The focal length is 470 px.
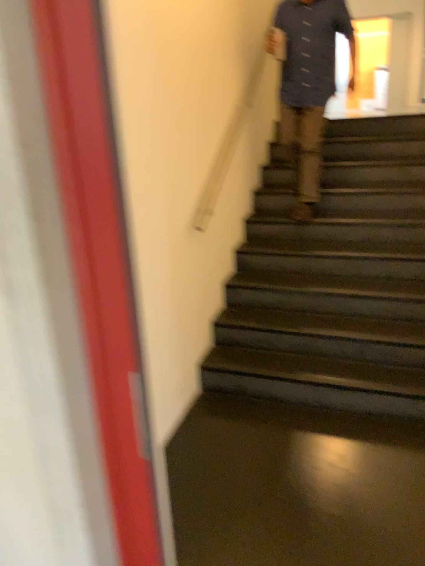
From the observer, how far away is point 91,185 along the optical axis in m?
0.84

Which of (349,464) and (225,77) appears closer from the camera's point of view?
(349,464)

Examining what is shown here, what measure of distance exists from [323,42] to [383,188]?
1.12 m

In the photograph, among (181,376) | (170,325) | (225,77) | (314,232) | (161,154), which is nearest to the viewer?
(161,154)

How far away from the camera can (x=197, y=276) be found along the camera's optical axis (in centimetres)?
269

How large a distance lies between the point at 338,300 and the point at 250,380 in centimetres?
79

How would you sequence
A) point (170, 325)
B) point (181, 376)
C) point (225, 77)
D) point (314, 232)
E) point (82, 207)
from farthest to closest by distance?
point (314, 232)
point (225, 77)
point (181, 376)
point (170, 325)
point (82, 207)

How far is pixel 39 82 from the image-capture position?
716mm

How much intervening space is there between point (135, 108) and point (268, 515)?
1744 millimetres

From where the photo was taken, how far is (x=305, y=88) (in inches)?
126

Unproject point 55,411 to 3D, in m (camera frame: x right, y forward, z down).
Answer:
(-0.29, 0.86, 0.25)

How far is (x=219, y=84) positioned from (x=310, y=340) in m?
1.64

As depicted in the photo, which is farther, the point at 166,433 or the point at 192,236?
the point at 192,236

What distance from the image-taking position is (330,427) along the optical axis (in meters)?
2.47

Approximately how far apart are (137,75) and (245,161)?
1677mm

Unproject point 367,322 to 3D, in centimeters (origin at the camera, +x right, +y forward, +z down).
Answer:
(95, 284, 28)

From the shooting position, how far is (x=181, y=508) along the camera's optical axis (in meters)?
2.00

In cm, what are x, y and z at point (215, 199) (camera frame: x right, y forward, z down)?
(2, 286, -48)

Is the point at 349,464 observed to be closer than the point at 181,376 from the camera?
Yes

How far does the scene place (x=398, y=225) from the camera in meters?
3.28

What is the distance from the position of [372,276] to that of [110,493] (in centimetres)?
246

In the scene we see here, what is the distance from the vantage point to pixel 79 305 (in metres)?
0.86

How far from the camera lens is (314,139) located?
3273 millimetres
